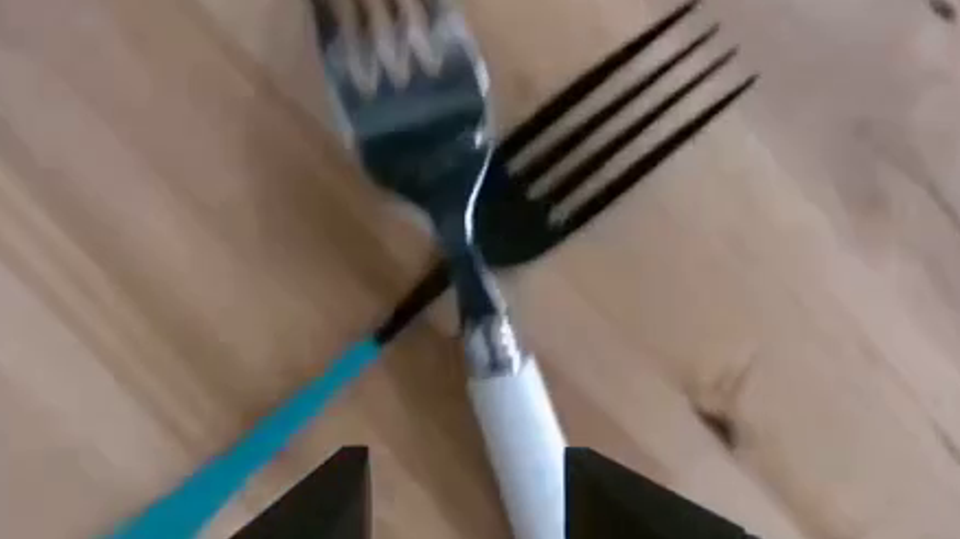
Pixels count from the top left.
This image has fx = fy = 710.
<question>A mislabeled point sits on the white-handled fork at [520, 426] although it was supposed to mark the blue-handled fork at [222, 476]. Is the mistake an offset to the right or left?</question>
<answer>right</answer>
<question>Suppose this photo were printed on window glass so it reads correctly from indoors. Seen from indoors, is the white-handled fork at [520, 426] to the left or right of the blue-handled fork at [222, 476]?</question>
<answer>right</answer>
